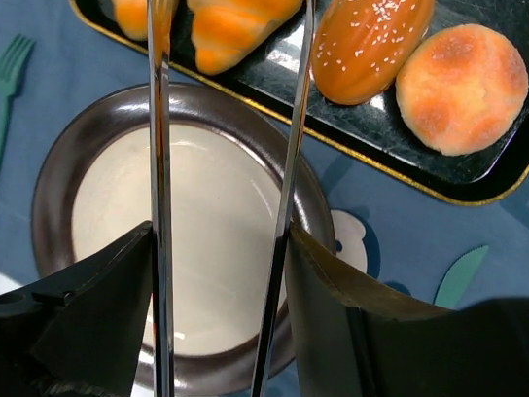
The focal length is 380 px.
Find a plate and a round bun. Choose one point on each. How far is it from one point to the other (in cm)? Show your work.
Plate: at (92, 172), depth ≈ 28.4 cm
Round bun: at (462, 86), depth ≈ 19.1 cm
Difference across the image ≈ 22.6 cm
Depth difference = 28.4 - 19.1 = 9.3 cm
Total distance = sqrt(difference across the image^2 + depth difference^2) = sqrt(22.6^2 + 9.3^2) = 24.4 cm
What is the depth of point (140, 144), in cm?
27.3
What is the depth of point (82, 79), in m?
0.287
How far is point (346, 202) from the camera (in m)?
0.250
